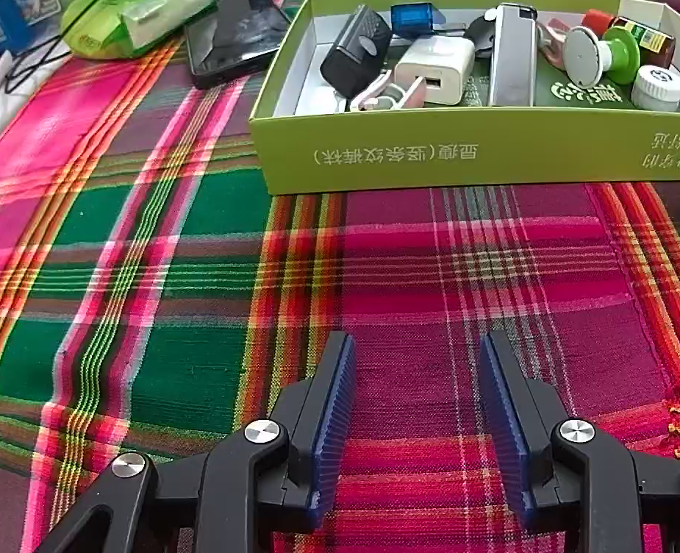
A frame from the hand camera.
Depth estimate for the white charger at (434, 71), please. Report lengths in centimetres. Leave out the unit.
18.6
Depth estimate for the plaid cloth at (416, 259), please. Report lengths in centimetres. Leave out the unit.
14.8
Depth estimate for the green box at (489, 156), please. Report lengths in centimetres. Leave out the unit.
15.0
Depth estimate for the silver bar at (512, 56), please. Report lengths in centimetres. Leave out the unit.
18.2
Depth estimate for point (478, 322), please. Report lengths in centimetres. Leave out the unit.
13.0
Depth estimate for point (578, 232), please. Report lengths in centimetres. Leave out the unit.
14.3
